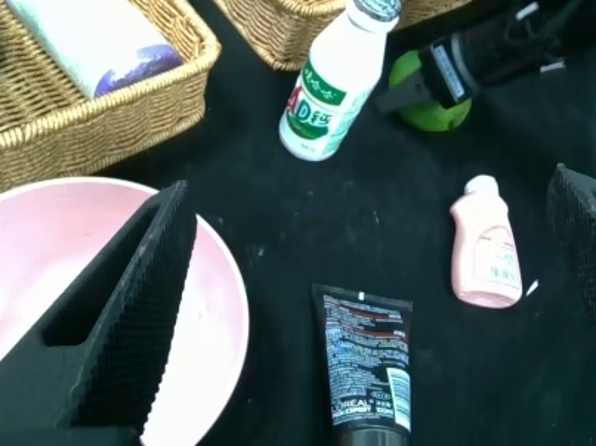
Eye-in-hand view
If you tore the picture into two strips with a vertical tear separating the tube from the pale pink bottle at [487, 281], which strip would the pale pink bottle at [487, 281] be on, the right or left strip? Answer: right
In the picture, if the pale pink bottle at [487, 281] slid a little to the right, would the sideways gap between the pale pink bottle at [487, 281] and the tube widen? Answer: yes
